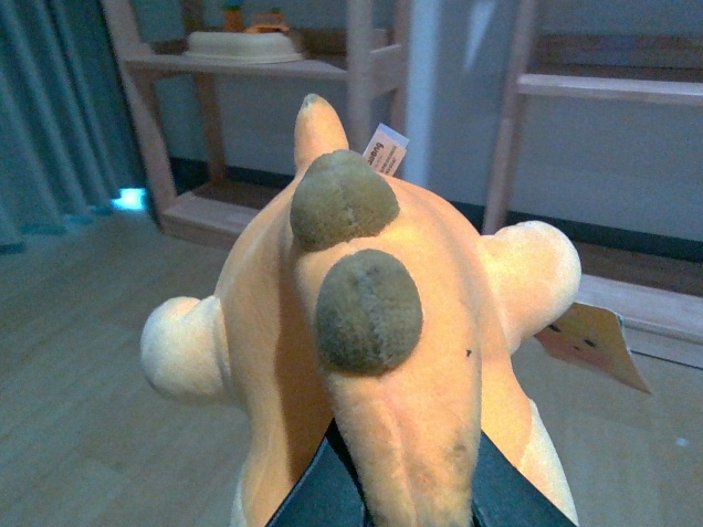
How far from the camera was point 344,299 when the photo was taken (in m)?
0.069

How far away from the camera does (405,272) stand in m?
0.074

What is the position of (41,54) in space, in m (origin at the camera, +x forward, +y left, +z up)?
(1.235, 0.872, 0.588)

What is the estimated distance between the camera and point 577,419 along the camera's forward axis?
0.729 m

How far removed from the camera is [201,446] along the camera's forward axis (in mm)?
706

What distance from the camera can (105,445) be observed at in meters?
0.707

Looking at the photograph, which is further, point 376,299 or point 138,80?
point 138,80

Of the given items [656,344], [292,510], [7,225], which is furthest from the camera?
[7,225]

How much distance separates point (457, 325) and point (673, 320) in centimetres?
102.1

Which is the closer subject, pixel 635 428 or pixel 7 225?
pixel 635 428

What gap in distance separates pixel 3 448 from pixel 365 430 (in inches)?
35.51

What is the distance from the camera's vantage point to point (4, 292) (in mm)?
1059

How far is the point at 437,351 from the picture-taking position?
0.070 metres

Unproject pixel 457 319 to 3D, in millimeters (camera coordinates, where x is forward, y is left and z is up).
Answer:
(77, -19, -10)

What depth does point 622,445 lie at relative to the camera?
0.692 m

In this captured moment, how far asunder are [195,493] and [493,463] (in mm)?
698

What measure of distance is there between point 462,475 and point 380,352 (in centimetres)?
2.1

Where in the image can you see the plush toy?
(375,364)
